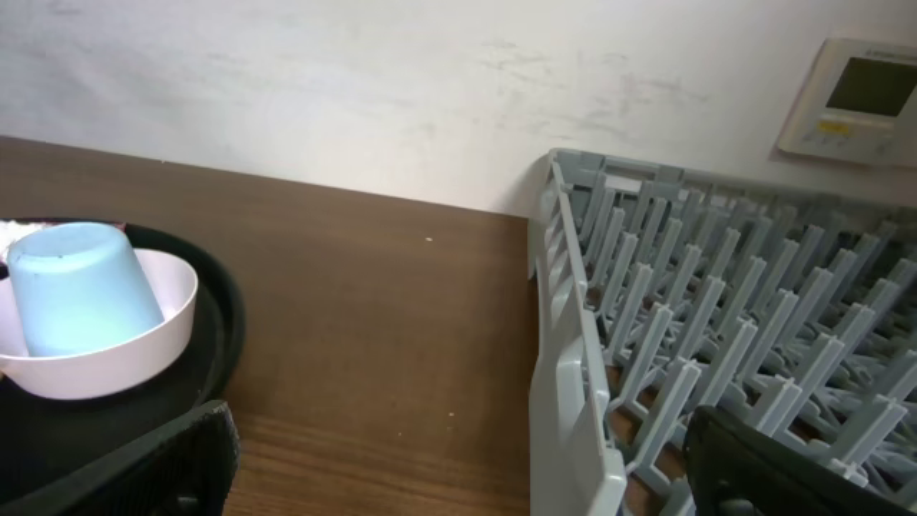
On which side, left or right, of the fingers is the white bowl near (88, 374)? Left
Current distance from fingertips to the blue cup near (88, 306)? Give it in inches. 10.3 in
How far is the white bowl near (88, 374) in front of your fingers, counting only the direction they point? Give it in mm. 136 mm
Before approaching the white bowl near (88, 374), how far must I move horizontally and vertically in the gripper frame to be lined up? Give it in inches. Left: 8.2 in and down: 3.9 in
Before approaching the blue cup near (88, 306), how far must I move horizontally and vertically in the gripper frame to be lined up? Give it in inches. Left: 8.1 in and down: 2.4 in
